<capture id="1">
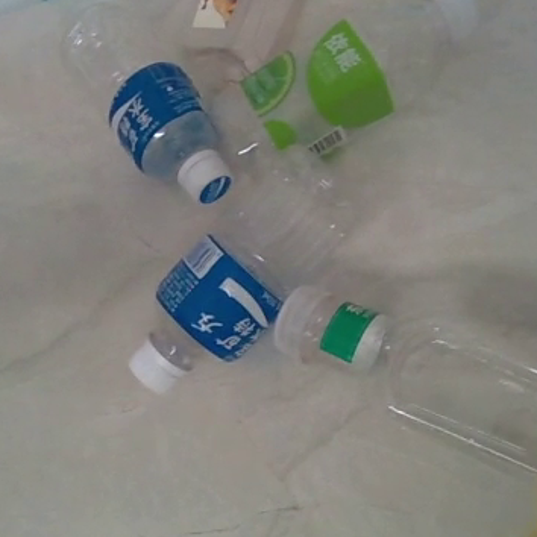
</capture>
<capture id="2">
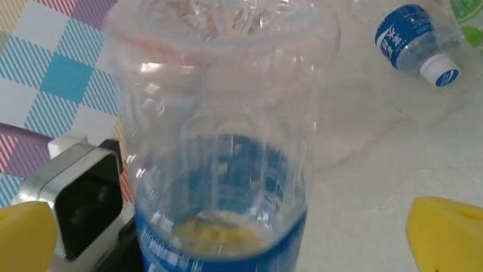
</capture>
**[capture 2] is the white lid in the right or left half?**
right

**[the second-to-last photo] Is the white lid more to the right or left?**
left

